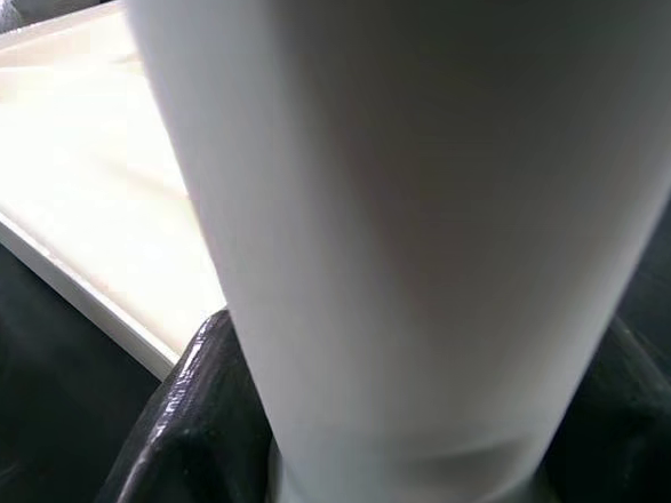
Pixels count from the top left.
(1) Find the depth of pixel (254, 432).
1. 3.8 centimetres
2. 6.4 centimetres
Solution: 2
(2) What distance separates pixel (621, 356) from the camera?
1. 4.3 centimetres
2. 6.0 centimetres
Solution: 2
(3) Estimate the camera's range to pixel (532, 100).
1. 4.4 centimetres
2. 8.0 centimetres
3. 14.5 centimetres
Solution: 1
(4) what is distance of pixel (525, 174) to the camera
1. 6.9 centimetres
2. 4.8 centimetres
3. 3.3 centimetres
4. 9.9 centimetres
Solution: 2
